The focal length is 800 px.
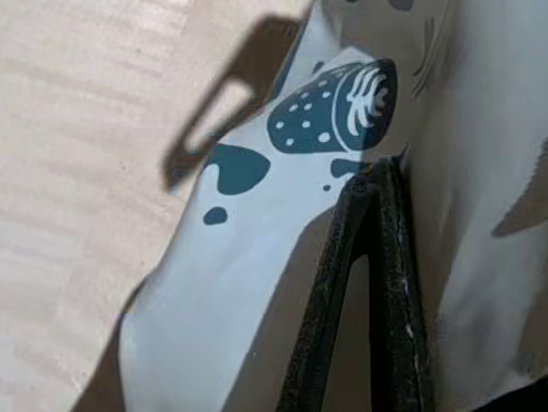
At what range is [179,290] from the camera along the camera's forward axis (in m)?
0.131

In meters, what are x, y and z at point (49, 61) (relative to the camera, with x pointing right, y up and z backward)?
(-0.068, 0.045, -0.253)

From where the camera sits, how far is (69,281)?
0.231m

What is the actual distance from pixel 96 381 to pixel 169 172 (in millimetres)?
67

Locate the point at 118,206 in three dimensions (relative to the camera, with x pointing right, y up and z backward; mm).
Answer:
(-46, 0, -243)

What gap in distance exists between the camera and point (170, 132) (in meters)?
0.257

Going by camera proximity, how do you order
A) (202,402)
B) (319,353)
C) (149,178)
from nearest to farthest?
(319,353) → (202,402) → (149,178)

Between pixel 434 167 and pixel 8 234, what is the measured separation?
0.522 feet

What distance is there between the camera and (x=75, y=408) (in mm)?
219

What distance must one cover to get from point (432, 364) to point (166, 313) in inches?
2.19

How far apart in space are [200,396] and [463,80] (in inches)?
2.45

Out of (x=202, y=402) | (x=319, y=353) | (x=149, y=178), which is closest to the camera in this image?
(x=319, y=353)

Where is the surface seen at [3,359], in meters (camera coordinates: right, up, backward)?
(-0.071, -0.041, -0.217)

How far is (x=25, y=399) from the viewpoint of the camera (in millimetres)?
216

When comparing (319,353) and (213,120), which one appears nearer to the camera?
(319,353)

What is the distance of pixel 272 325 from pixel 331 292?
0.093 ft

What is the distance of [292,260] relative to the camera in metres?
0.130

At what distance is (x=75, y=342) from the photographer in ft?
0.739

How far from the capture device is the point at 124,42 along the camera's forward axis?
264 millimetres

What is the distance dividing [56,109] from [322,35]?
0.107m

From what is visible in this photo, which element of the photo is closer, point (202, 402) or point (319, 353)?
point (319, 353)

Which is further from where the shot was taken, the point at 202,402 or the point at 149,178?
the point at 149,178

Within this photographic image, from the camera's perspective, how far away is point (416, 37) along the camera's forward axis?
135mm
